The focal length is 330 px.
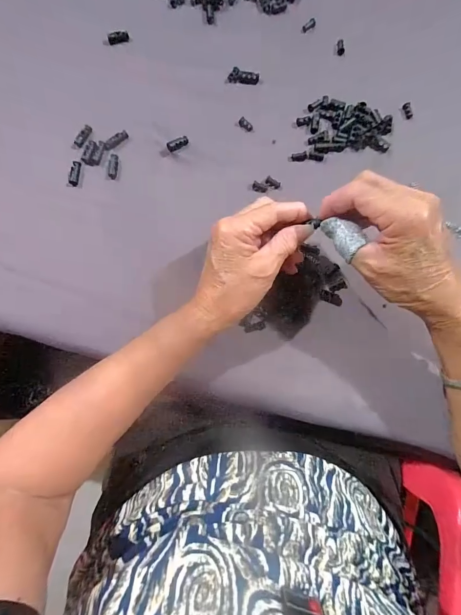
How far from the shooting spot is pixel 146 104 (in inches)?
14.80

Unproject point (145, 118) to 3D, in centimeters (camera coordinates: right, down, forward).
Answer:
(-9.7, -21.6, 37.2)

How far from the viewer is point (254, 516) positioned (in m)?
0.27

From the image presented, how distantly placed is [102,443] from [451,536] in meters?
0.35

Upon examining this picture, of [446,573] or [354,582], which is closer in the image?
[354,582]

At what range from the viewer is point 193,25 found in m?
0.39

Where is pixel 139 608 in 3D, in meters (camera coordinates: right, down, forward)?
(-0.053, 0.174, 0.188)

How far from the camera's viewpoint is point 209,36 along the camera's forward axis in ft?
1.29

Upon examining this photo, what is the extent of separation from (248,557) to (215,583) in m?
0.03

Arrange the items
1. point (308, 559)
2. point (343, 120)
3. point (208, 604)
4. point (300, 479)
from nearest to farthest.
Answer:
point (208, 604)
point (308, 559)
point (300, 479)
point (343, 120)

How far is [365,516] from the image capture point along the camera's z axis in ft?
0.97

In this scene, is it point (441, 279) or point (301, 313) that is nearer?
point (441, 279)

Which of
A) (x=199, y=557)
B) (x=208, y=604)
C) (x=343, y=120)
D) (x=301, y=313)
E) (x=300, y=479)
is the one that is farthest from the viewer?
(x=343, y=120)

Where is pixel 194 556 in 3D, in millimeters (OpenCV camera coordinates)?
(-24, 166, 218)

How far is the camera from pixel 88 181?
0.35 meters

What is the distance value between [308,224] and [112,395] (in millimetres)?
216

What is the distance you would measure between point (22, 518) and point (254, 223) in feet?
0.89

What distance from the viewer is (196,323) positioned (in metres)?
0.27

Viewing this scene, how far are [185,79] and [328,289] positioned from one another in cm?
30.1

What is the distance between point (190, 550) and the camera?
223mm

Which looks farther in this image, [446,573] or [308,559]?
[446,573]

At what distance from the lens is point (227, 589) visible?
7.80 inches

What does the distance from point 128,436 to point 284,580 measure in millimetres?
222
